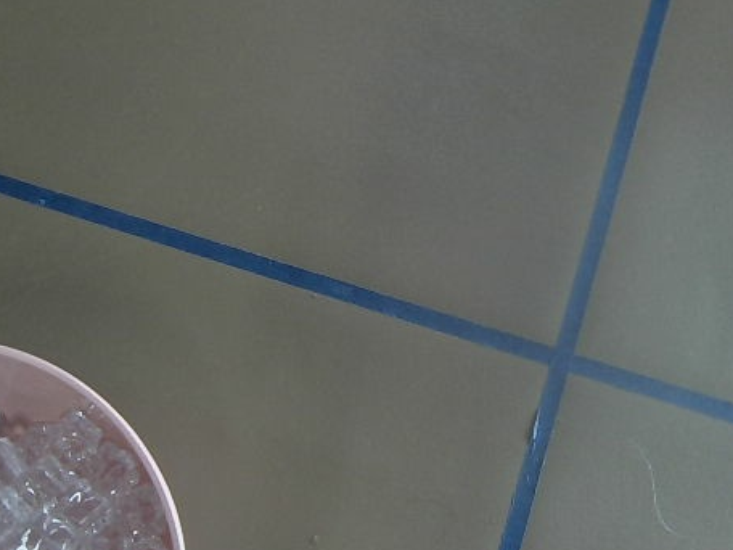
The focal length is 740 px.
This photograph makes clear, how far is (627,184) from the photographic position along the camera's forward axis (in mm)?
415

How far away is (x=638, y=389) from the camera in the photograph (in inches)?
15.41

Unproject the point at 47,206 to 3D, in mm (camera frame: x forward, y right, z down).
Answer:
(398, -172, -37)

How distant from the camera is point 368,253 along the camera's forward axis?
1.314ft

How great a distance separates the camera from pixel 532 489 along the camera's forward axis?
0.378 m

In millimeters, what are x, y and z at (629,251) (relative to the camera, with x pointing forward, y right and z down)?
(407, 142, -12)

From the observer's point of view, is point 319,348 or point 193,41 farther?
point 193,41

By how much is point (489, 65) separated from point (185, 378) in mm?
241

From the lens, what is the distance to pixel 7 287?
0.388 metres

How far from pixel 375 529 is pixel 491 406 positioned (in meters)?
0.087

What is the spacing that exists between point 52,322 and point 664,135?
34.7 centimetres

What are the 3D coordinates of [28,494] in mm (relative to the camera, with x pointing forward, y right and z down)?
(326, -153, 99)

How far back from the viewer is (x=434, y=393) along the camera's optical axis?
1.267ft

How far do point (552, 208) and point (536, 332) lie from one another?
0.069 m

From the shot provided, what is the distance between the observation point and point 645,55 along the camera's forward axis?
432mm

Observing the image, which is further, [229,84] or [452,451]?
[229,84]

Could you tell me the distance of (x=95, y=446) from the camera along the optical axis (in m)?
0.335

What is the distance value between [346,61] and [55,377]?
23.6 centimetres

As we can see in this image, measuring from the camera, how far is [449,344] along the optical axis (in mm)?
392

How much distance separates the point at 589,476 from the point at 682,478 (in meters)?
0.048
